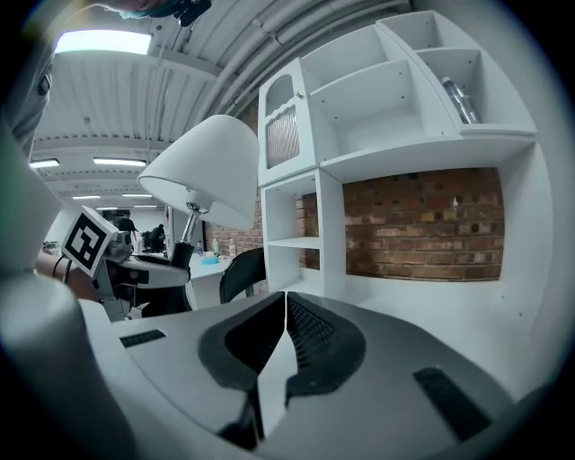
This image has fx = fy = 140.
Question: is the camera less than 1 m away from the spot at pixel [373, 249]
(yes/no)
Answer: Yes

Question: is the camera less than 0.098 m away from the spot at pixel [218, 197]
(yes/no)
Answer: No

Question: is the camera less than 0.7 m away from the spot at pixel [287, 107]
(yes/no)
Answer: Yes

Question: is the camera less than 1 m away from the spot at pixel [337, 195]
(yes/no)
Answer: Yes

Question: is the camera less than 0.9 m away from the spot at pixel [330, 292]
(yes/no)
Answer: Yes

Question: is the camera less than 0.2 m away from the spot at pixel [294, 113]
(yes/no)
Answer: No

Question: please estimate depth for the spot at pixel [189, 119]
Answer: The spot at pixel [189, 119] sits about 1.559 m away.

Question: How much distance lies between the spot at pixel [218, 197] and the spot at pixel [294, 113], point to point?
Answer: Estimated: 0.510 m.

